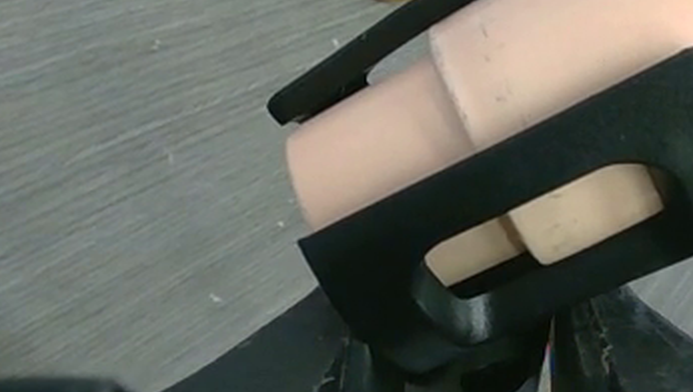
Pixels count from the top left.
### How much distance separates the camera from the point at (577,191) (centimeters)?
about 8.3 centimeters

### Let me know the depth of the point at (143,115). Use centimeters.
about 33.8 centimeters

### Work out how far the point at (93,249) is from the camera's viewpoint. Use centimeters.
about 30.8 centimeters

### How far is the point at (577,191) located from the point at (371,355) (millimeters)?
about 31 millimeters

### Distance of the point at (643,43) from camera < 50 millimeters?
no

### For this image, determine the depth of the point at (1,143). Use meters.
about 0.303 meters

